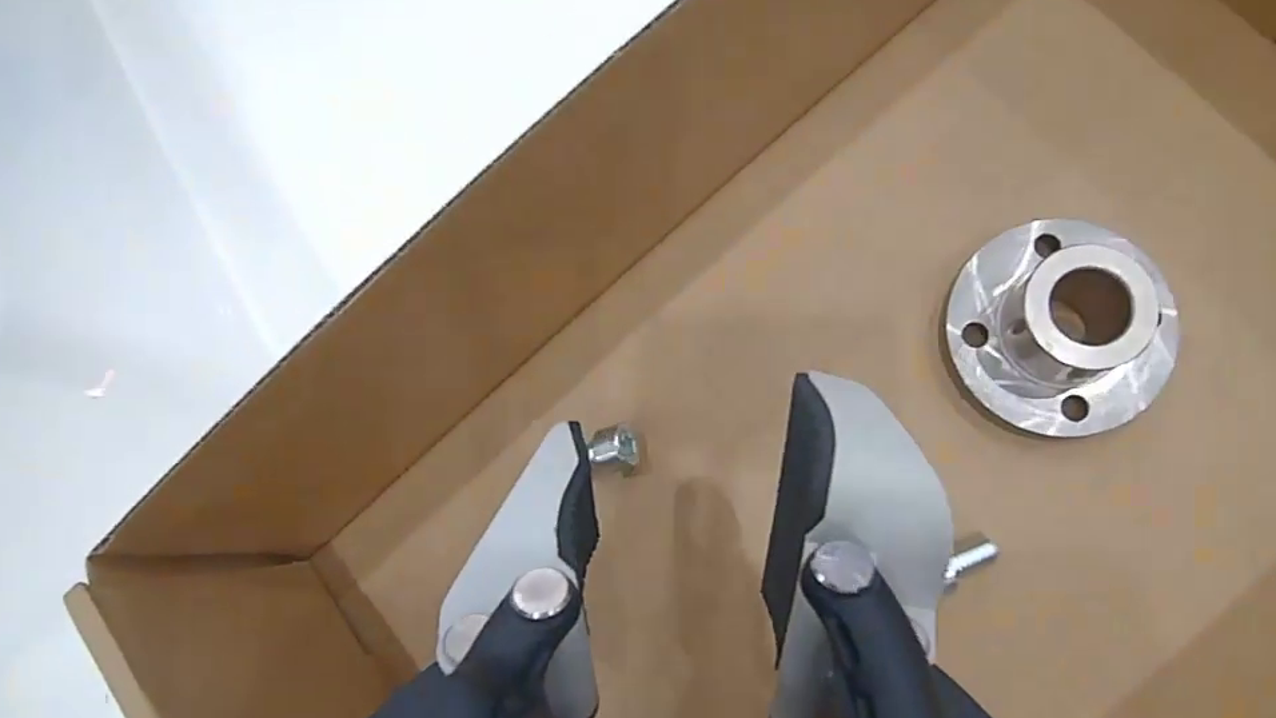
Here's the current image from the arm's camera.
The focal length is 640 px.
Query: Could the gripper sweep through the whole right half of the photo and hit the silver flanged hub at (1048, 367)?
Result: yes
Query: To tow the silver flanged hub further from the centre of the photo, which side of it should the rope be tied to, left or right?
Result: right
